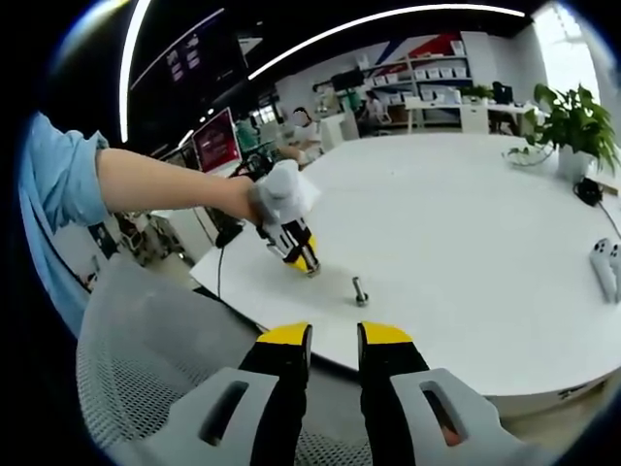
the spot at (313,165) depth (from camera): 102.0 centimetres
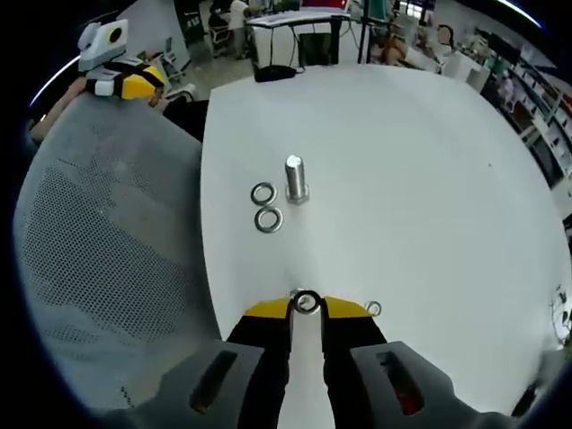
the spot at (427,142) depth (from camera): 27.6 centimetres
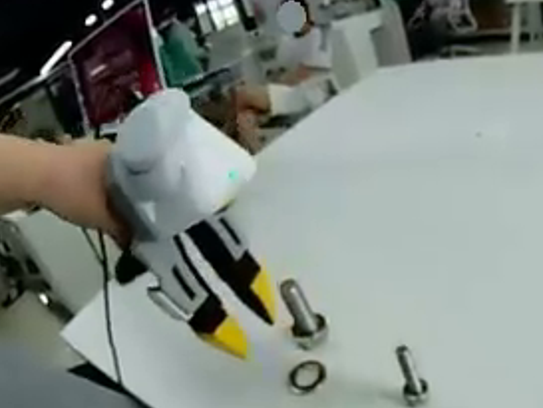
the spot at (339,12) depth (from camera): 454.7 centimetres
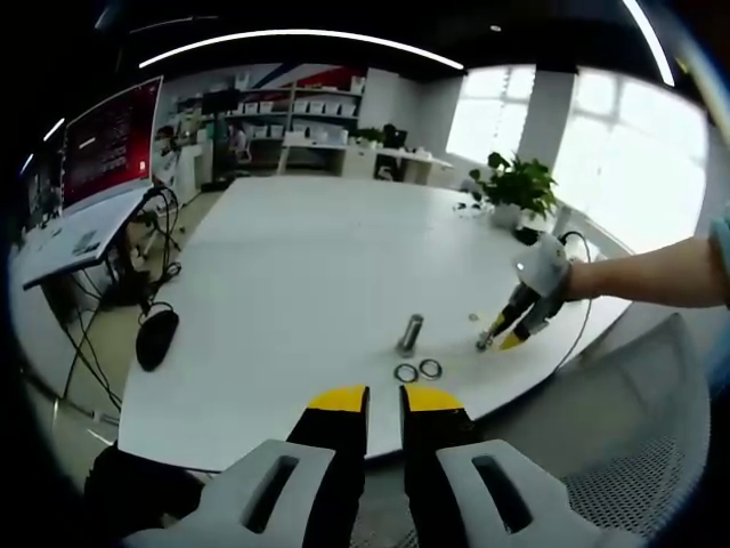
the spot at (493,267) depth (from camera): 63.4 centimetres
